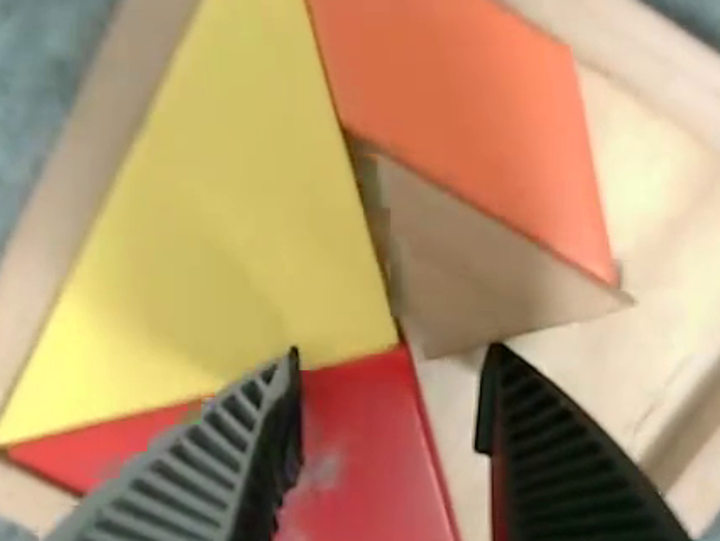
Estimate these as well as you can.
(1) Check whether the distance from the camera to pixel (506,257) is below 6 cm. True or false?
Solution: False
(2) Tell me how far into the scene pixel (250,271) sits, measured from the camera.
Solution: 11.5 cm
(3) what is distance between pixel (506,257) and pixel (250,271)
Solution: 3.8 cm
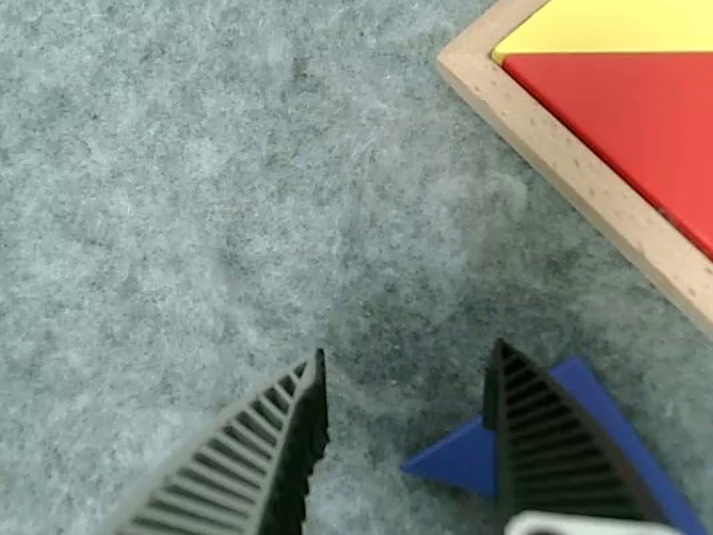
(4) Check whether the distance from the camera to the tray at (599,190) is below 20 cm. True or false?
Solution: True
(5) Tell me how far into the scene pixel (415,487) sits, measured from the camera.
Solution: 13.8 cm
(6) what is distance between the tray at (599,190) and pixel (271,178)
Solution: 8.2 cm
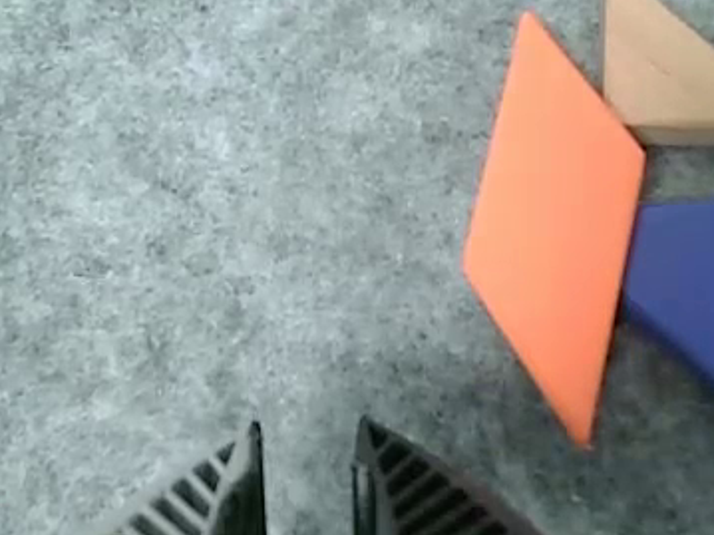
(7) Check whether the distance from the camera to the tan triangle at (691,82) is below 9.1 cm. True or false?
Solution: False
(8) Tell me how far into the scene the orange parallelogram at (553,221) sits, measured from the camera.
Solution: 15.0 cm
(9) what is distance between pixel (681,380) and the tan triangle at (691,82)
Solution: 4.9 cm
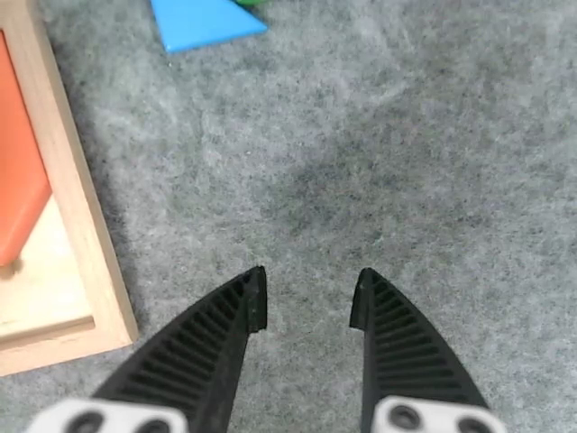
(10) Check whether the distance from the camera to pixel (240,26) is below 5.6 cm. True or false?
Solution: False
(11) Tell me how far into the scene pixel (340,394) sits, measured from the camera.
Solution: 16.4 cm
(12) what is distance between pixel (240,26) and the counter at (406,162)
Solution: 7.5 cm
